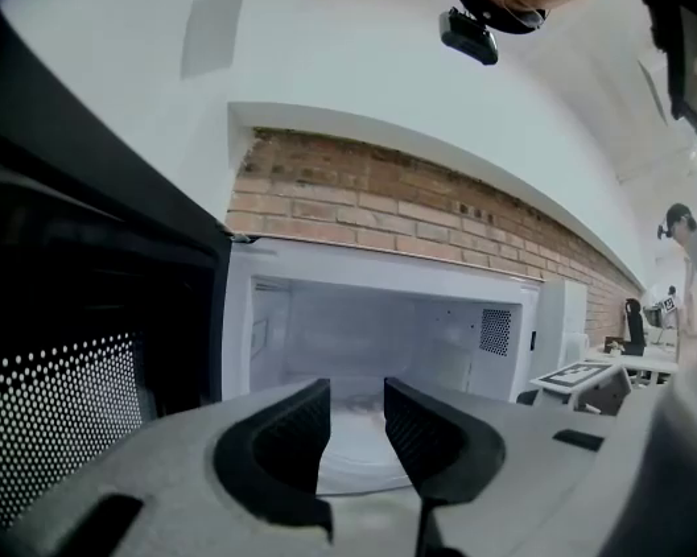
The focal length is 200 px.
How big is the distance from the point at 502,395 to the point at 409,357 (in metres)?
0.260

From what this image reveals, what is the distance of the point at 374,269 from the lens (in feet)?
0.521

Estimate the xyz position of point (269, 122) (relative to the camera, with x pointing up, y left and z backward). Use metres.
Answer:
(0.428, 0.217, -0.448)

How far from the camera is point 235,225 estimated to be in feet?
1.595

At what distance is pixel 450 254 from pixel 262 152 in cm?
65.9

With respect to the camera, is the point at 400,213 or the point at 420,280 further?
the point at 400,213

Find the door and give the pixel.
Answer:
[40, 408]

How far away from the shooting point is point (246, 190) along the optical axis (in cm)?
49.8

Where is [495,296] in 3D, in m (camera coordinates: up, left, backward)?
(-0.018, -0.152, -0.176)

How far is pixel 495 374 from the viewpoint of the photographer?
0.203m

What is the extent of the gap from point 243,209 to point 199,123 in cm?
23.8

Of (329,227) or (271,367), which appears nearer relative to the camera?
(271,367)

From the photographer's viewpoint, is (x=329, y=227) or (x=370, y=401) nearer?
(x=370, y=401)

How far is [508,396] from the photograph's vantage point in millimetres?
176

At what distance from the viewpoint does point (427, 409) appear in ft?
0.231

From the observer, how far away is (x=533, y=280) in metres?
0.188

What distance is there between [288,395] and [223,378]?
0.249 ft

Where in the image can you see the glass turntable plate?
(361,454)

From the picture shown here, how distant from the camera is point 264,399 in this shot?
80mm
